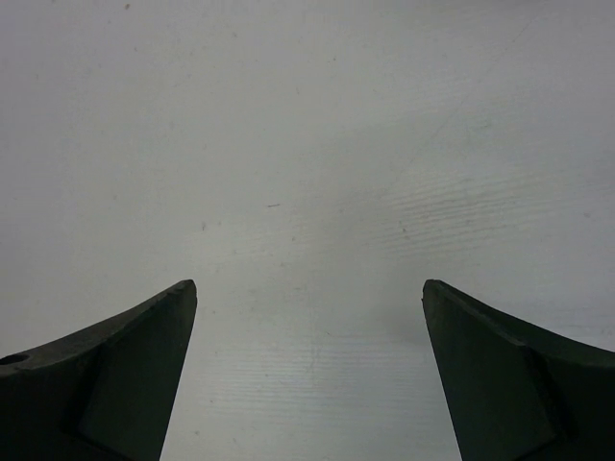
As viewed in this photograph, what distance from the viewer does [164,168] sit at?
1.020ft

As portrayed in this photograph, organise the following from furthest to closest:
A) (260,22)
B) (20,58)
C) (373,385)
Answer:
(20,58), (260,22), (373,385)

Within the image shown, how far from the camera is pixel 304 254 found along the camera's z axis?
261 millimetres

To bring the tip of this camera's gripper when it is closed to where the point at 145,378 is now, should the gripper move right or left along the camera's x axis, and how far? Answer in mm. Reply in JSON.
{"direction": "left", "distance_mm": 46}

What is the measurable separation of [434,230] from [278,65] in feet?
0.546

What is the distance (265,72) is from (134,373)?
0.245 m

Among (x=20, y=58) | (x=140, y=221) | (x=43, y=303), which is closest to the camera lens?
(x=140, y=221)

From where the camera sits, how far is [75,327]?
0.332 metres

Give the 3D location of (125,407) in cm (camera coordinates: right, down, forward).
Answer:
(-4.7, 4.3, 9.3)

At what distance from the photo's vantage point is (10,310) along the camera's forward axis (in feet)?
1.192

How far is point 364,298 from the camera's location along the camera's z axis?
0.244 metres

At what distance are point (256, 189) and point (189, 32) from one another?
153 mm

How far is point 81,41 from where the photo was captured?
35.7 cm

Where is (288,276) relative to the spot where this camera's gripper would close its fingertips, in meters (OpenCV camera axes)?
(-0.017, 0.010, 0.114)

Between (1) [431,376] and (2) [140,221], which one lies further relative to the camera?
(2) [140,221]

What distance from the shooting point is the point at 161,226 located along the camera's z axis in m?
0.307

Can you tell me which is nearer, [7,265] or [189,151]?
[189,151]

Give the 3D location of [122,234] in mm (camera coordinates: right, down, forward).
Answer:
(-165, -2, 322)

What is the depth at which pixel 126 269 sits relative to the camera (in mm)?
317

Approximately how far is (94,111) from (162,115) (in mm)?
81

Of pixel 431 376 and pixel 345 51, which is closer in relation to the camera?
pixel 431 376

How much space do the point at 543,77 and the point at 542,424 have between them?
21.2 cm

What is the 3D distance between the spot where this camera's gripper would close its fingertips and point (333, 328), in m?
0.109

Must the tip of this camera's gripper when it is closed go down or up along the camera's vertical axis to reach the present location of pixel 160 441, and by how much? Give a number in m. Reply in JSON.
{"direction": "down", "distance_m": 0.045}

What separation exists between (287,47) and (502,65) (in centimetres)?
14.8

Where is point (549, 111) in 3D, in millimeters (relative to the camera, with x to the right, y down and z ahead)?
(134, -72, 214)

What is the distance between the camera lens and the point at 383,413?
0.765ft
